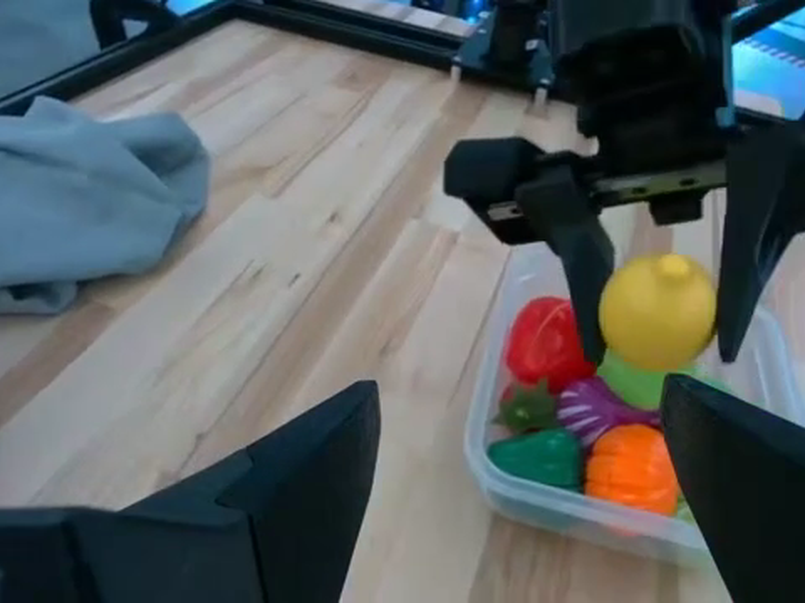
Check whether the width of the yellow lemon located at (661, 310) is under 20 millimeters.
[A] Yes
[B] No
[B] No
